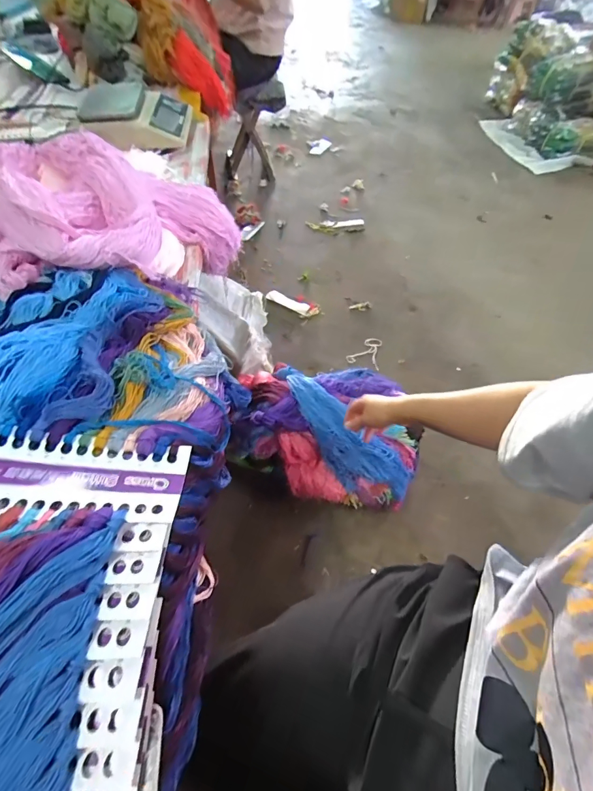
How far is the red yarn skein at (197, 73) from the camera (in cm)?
109.5
